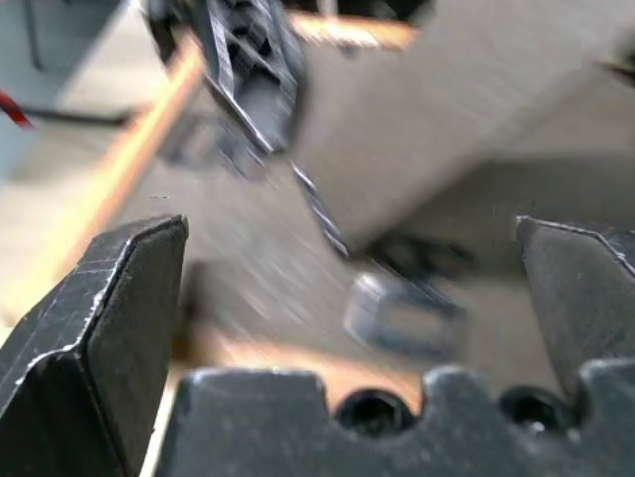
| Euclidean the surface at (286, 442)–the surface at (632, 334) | 4.9 cm |
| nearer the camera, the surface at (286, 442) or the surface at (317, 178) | the surface at (286, 442) |
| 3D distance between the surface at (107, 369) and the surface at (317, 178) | 8.2 cm |
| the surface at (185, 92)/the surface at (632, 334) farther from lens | the surface at (185, 92) |
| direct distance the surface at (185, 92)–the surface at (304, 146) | 5.1 cm |
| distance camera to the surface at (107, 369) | 6.4 cm |
